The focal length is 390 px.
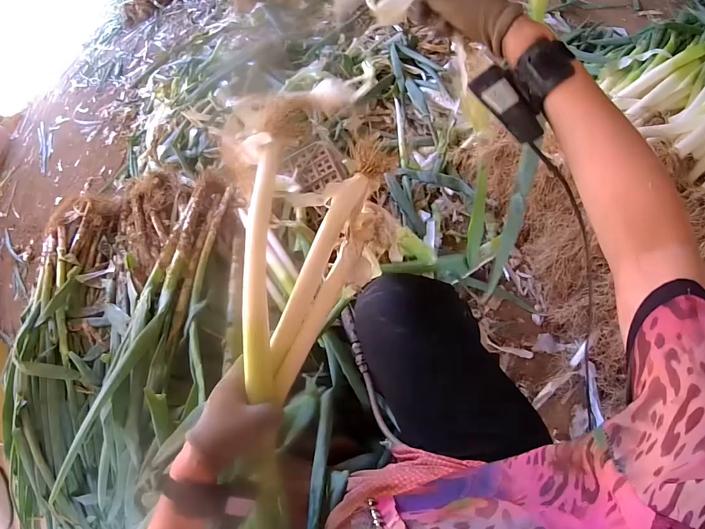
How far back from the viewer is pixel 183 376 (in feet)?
2.259

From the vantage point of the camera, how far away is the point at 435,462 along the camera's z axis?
0.448 m

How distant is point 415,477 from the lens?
0.426m

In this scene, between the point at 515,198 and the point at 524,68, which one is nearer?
the point at 524,68

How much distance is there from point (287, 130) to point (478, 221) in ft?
2.543

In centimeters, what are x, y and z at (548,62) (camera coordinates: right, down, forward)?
(16.3, -16.0, 25.0)

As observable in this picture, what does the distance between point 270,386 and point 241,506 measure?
135 millimetres

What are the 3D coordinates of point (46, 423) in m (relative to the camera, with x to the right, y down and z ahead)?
(-0.691, 0.358, 0.633)

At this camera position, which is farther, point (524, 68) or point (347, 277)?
point (347, 277)

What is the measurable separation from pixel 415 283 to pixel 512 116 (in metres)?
0.327

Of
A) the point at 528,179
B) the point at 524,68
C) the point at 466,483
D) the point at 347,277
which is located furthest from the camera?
the point at 528,179

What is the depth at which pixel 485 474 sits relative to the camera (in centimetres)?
32.6

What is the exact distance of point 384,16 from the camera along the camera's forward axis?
315 millimetres

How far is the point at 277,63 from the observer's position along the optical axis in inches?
54.09

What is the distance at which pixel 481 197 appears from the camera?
575 millimetres

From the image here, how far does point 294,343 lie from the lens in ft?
1.413

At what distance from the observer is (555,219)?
2.722ft

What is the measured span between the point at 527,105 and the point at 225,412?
1.285ft

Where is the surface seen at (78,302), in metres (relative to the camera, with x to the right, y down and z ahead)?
(-0.710, 0.085, 0.833)

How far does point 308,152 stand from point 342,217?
0.513 metres

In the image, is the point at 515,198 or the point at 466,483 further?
the point at 515,198

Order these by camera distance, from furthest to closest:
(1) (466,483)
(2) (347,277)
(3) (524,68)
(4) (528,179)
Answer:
(4) (528,179) > (2) (347,277) > (1) (466,483) > (3) (524,68)

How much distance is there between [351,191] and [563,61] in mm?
281
